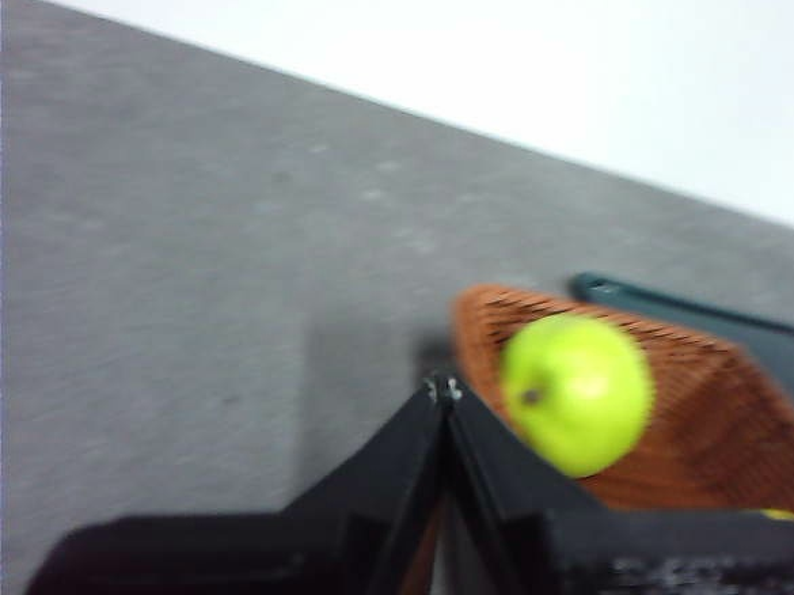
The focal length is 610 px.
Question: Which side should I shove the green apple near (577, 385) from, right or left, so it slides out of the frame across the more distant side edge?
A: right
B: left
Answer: A

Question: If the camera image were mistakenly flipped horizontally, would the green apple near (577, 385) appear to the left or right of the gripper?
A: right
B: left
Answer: B

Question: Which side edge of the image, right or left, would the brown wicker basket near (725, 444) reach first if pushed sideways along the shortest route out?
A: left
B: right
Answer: B

